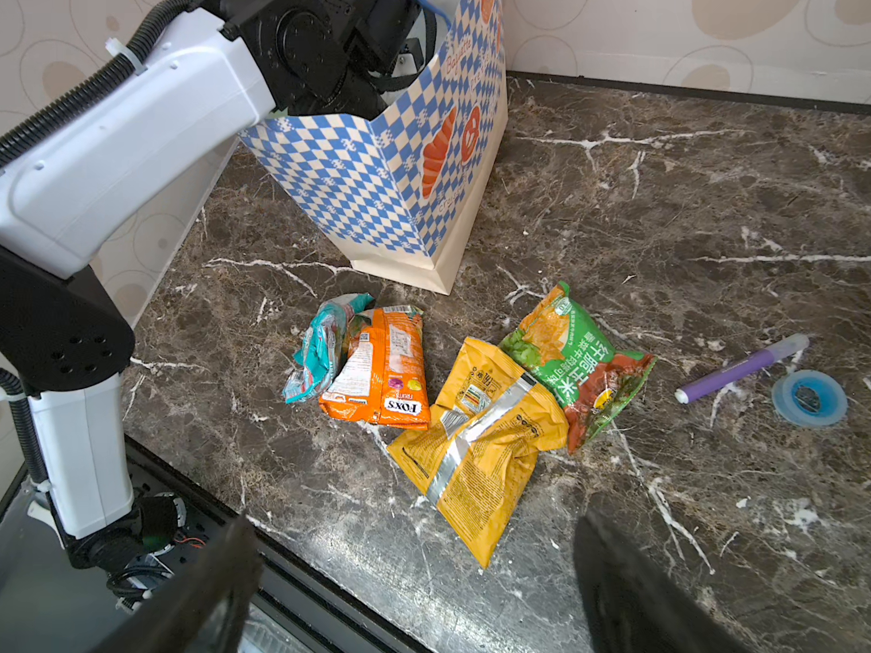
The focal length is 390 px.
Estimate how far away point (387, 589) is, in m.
0.429
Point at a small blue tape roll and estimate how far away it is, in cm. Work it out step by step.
Position in the image: (794, 410)
Opposite edges: (810, 370), (810, 426)
Size in the image = 426 − 370 = 56 px
Actual size ≈ 5.1 cm
Distance = focal length × actual size / size in the image = 390 × 5.1 / 56 = 35.5 cm
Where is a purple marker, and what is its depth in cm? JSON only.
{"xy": [794, 343], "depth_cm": 39.1}
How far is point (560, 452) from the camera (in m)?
0.425
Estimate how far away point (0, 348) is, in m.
0.226
